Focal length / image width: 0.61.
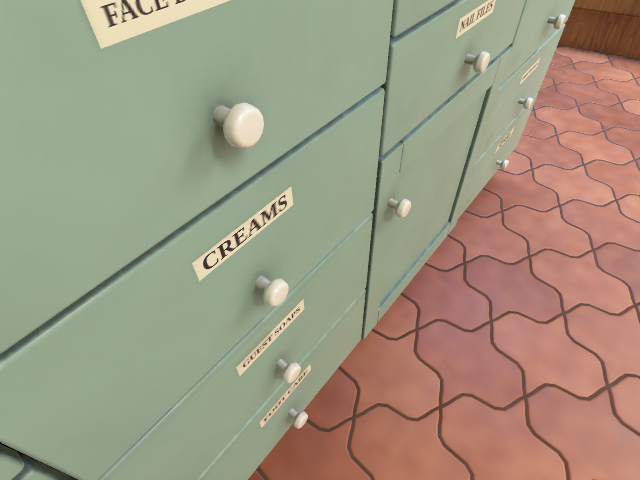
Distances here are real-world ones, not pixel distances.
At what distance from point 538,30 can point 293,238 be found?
724 mm

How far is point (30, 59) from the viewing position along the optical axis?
0.529 feet

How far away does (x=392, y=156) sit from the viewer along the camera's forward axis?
0.491 metres

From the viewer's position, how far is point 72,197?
0.201 metres

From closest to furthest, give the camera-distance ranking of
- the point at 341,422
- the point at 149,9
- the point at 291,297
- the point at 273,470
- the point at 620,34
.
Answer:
the point at 149,9 → the point at 291,297 → the point at 273,470 → the point at 341,422 → the point at 620,34

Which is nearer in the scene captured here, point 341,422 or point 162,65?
point 162,65

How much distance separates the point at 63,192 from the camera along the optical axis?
0.643ft

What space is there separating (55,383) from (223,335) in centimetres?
14.8

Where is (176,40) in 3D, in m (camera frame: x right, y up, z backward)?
(-0.075, 0.104, -0.206)

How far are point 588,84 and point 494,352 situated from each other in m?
1.416

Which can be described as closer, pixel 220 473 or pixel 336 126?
pixel 336 126

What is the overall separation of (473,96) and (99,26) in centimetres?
59.3

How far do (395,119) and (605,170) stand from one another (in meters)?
1.186

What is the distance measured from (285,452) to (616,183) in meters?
1.251

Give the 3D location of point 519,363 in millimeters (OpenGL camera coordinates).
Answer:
(431, -267, -858)

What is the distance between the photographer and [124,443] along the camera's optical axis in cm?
32.9

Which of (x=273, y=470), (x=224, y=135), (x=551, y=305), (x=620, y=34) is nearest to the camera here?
(x=224, y=135)

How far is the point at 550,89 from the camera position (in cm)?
165.2

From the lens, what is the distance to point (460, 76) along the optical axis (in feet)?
1.826

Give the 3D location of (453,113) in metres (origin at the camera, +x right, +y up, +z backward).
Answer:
(0.201, 0.191, -0.599)

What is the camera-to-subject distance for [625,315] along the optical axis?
0.929m

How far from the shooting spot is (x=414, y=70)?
0.436 m

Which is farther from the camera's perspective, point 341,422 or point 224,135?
point 341,422
